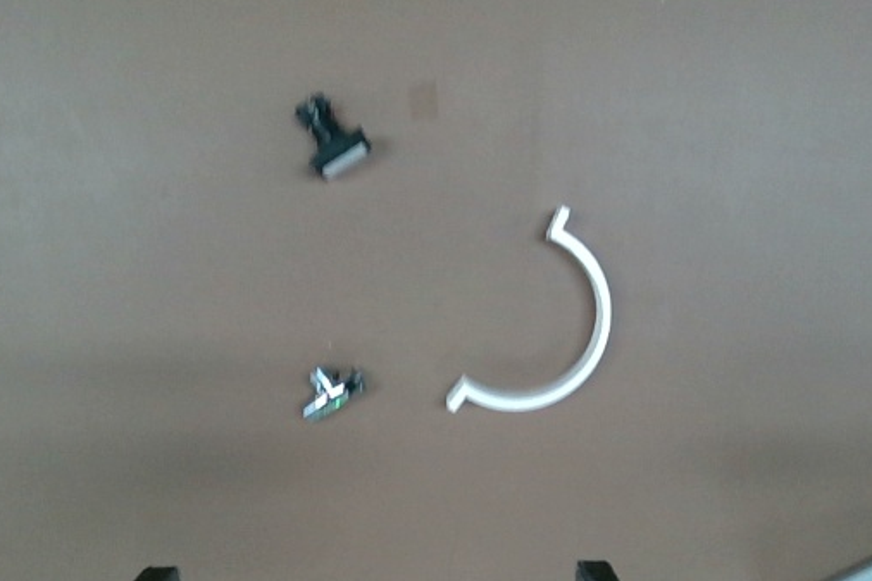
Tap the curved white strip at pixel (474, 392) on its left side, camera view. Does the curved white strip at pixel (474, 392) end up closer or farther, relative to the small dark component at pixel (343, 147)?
farther
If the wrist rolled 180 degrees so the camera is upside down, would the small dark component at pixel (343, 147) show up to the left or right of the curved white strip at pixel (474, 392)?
right
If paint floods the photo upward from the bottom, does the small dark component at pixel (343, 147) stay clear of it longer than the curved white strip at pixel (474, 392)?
yes
